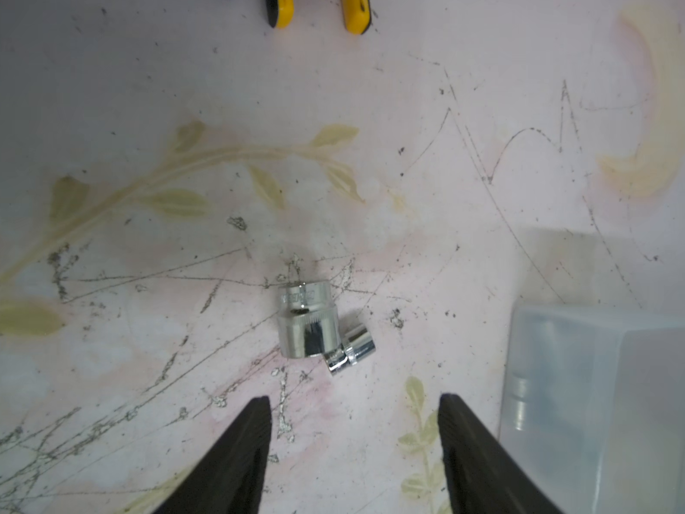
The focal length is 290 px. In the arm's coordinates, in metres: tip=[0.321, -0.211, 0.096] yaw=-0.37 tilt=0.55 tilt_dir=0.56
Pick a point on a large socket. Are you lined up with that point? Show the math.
Large socket: pixel (302, 326)
Spot straight below the gripper: (321, 358)
Error right in the picture ~ -0.009 m
Error up in the picture ~ 0.015 m
Picture right, in the arm's axes = (cos(yaw), sin(yaw)) = (cos(-0.37), sin(-0.37)) = (0.932, -0.362)
Picture up, in the arm's axes = (-sin(yaw), cos(yaw)) = (0.362, 0.932)
Move = error right * picture right + error up * picture up = -0.009 * (0.932, -0.362) + 0.015 * (0.362, 0.932) = (-0.003, 0.017) m
Goal = tip + move = (0.321, -0.211) + (-0.003, 0.017) = (0.318, -0.194) m
Length of the move = sqrt((-0.003)**2 + 0.017**2) = 0.017 m
Lined up (within 0.02 m)? 0.017 < 0.02, so yes
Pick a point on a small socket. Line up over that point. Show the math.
Small socket: pixel (352, 350)
Spot straight below the gripper: (321, 358)
Error right in the picture ~ 0.021 m
Error up in the picture ~ -0.005 m, ignoring height (the point only appears above the landing spot because of the viewpoint)
Picture right, in the arm's axes = (cos(yaw), sin(yaw)) = (cos(-0.37), sin(-0.37)) = (0.932, -0.362)
Picture up, in the arm's axes = (-sin(yaw), cos(yaw)) = (0.362, 0.932)
Move = error right * picture right + error up * picture up = 0.021 * (0.932, -0.362) + (-0.005) * (0.362, 0.932) = (0.018, -0.012) m
Goal = tip + move = (0.321, -0.211) + (0.018, -0.012) = (0.339, -0.223) m
Length of the move = sqrt(0.018**2 + (-0.012)**2) = 0.022 m
Lined up already (within 0.02 m)? 0.022 >= 0.02, so no
